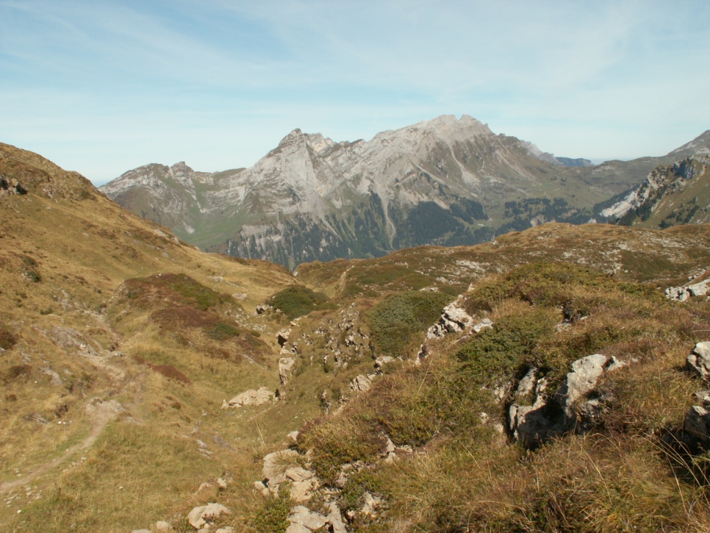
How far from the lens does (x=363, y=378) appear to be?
16.6 meters

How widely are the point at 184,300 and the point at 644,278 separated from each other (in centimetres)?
7089

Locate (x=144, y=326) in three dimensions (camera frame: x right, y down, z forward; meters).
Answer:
(-18.78, 5.35, 34.41)

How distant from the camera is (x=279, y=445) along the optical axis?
10.8 meters

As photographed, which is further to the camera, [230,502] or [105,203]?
[105,203]

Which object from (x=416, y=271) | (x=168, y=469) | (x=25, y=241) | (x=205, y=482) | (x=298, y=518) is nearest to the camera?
(x=298, y=518)

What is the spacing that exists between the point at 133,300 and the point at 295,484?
39020 millimetres

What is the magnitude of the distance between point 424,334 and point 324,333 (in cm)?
806

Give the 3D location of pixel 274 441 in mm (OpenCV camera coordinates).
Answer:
(-3848, 8306, 18359)

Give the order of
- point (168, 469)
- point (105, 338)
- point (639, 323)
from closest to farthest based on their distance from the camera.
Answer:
point (639, 323), point (168, 469), point (105, 338)

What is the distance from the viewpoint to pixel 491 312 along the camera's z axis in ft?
47.6

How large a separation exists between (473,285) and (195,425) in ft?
57.0

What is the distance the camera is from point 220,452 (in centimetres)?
1945

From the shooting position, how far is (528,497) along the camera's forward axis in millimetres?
5836

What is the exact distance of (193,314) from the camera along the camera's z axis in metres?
37.8

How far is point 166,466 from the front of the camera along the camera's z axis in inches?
663

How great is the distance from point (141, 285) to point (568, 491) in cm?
4686

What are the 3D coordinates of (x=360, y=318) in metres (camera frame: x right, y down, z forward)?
(0.31, 3.11, 22.89)

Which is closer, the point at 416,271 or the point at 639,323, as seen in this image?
the point at 639,323

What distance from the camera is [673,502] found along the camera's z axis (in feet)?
16.4

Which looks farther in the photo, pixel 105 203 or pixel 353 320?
pixel 105 203

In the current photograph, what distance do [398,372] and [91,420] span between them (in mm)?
16666

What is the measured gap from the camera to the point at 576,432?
7.18 meters
